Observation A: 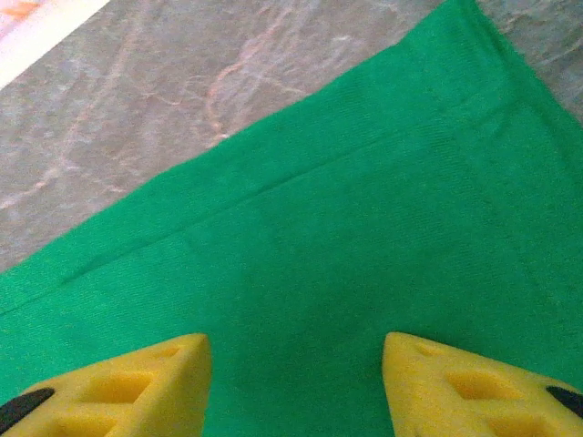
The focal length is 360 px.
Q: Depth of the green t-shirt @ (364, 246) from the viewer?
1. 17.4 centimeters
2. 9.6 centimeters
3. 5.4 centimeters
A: 2
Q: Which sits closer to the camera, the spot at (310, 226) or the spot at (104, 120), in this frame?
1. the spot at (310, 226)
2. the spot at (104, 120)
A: 1
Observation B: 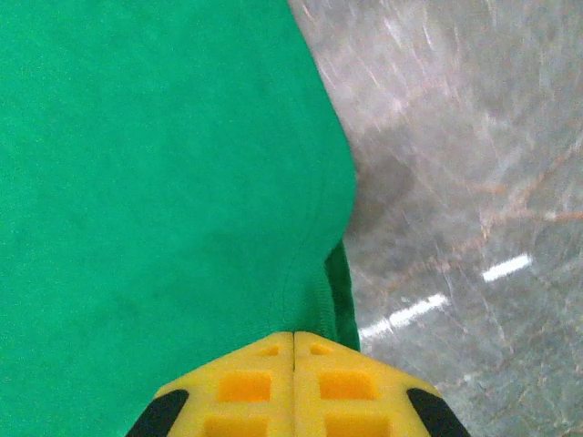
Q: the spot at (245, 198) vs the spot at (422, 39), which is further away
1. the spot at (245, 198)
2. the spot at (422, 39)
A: 1
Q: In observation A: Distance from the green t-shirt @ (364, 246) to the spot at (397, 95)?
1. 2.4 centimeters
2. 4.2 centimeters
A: 2
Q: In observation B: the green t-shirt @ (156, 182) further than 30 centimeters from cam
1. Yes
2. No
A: 2
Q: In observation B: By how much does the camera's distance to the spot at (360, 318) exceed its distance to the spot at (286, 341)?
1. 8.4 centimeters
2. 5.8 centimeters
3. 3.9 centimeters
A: 1
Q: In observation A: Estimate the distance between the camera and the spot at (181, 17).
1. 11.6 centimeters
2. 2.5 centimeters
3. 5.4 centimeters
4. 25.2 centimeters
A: 1
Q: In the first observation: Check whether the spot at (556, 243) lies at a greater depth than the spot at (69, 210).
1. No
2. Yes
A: 1
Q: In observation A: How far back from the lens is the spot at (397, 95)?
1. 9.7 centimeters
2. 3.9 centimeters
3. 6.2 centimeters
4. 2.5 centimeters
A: 1
